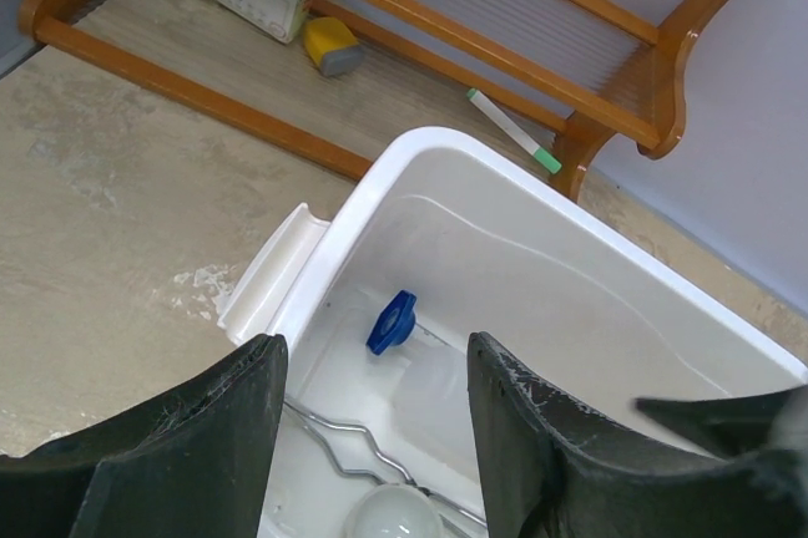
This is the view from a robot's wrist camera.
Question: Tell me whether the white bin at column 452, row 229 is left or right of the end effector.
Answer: right

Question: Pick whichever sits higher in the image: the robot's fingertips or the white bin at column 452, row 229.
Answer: the white bin at column 452, row 229

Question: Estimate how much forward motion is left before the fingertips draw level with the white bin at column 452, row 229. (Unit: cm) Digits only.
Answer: 16.4

